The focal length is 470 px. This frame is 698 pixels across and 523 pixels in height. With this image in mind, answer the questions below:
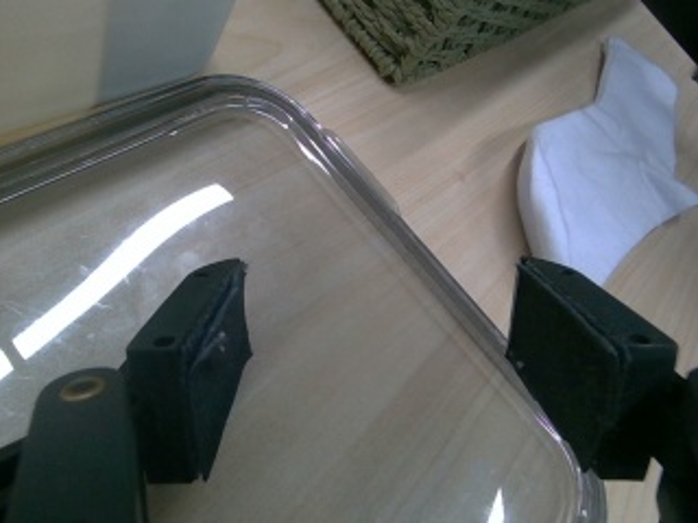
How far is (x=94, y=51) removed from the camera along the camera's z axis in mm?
115

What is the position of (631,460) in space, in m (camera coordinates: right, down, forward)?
(0.042, 0.030, 0.071)

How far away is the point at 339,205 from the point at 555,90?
195 mm

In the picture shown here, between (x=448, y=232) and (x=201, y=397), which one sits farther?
(x=448, y=232)

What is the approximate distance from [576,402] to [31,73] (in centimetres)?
13.2

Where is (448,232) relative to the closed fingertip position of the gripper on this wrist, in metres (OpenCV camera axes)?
(0.033, -0.018, 0.078)

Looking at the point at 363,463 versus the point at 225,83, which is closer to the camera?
the point at 363,463

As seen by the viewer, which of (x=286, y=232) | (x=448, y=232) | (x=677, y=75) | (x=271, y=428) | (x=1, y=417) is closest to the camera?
(x=1, y=417)

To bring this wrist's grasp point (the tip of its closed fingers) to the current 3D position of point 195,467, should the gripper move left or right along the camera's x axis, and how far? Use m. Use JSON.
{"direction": "left", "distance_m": 0.030}

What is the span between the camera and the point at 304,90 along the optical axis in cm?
18.5

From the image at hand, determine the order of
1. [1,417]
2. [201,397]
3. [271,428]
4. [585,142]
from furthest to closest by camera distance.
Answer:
[585,142], [271,428], [1,417], [201,397]

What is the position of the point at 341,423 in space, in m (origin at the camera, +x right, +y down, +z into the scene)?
(-0.002, 0.046, 0.135)

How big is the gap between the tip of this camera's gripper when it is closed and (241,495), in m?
0.061

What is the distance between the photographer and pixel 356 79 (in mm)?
203

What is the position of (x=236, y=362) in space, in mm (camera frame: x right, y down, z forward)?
(-23, 21, 96)

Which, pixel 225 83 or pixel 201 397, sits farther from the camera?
pixel 225 83

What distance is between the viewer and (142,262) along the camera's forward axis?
0.126 m

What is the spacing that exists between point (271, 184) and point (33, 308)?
7.8 cm

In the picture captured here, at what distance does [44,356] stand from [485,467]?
130 mm

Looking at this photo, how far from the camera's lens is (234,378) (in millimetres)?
94

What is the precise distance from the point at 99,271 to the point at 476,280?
13.3 cm

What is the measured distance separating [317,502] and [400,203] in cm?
10.9

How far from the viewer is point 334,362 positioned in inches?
5.57

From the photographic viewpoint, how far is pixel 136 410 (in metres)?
0.067

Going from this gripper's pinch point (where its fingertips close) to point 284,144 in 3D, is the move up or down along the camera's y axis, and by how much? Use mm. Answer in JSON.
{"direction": "up", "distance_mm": 48}

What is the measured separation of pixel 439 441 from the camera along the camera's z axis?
0.148 meters

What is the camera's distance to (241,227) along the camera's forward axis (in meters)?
0.145
